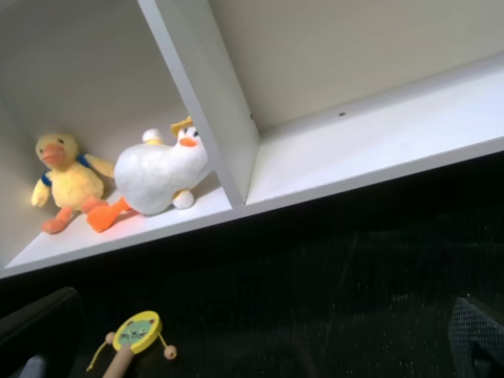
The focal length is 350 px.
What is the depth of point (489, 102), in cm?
31.8
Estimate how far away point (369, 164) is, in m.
0.303
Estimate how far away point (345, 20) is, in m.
0.409
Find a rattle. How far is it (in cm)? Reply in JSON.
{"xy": [138, 332], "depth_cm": 34.1}
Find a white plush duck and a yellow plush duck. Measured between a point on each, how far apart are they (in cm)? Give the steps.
White plush duck: pixel (161, 169), depth ≈ 34.2 cm
Yellow plush duck: pixel (72, 180), depth ≈ 44.6 cm
Offset across the image ≈ 14.2 cm
Depth offset = 44.6 − 34.2 = 10.4 cm
Distance = √(offset across the image² + depth offset²) = √(14.2² + 10.4²) = 17.6 cm
